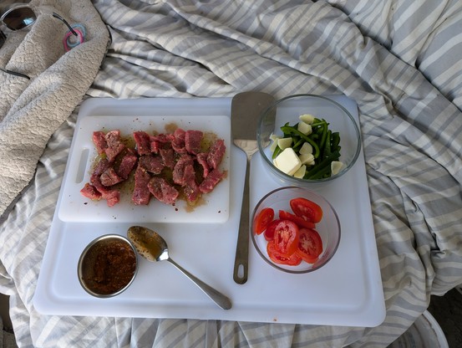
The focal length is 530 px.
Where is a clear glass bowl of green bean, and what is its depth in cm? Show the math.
Location: (308, 140)
Edges: (257, 131), (360, 147)
Size in the image = √((360 - 257)² + (147 - 131)²) = 104 px
Physical size ≈ 15.0 cm
Depth = focal length · physical size / size in the image = 530 · 15.0 / 104 = 76.4 cm
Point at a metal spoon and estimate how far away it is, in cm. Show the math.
Location: (161, 253)
Edges: (129, 228), (231, 307)
Size in the image = √((231 - 129)² + (307 - 228)²) = 129 px
Physical size ≈ 17.3 cm
Depth = focal length · physical size / size in the image = 530 · 17.3 / 129 = 71.1 cm
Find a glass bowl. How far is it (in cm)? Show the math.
Location: (292, 118)
Edges: (258, 126), (360, 139)
Size in the image = √((360 - 258)² + (139 - 126)²) = 103 px
Physical size ≈ 15.8 cm
Depth = focal length · physical size / size in the image = 530 · 15.8 / 103 = 81.3 cm
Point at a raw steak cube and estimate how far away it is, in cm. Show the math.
Location: (141, 186)
Edges: (140, 204), (141, 166)
Size in the image = √((141 - 140)² + (204 - 166)²) = 38 px
Physical size ≈ 5.5 cm
Depth = focal length · physical size / size in the image = 530 · 5.5 / 38 = 76.7 cm
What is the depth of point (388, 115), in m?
0.774
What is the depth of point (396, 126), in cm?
76.3
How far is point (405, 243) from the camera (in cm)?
71.1
